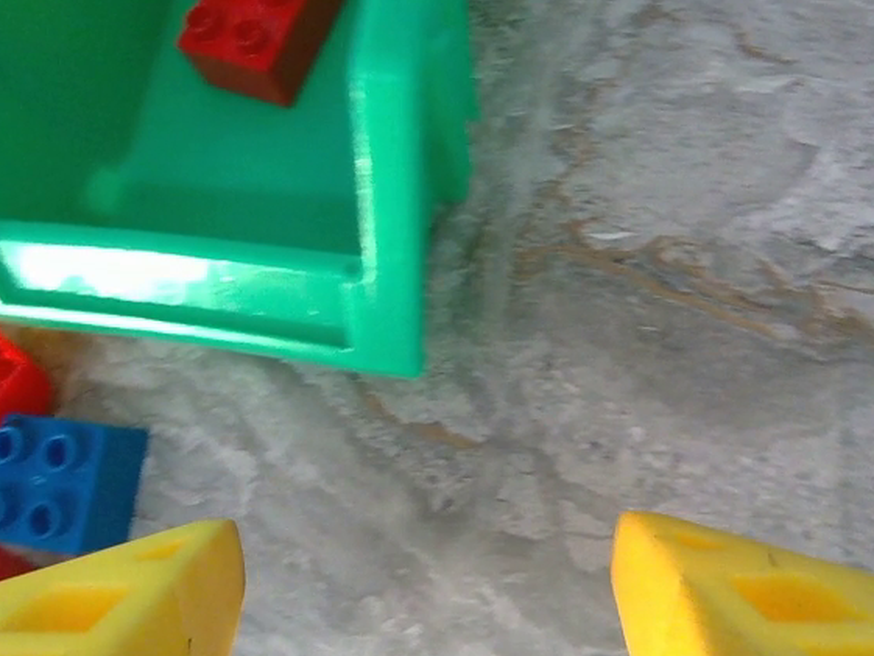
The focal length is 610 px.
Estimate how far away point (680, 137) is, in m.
0.16
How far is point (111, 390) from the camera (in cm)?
17.7
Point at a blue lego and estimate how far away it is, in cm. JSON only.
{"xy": [59, 477], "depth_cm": 15.2}
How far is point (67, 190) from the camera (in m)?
0.17
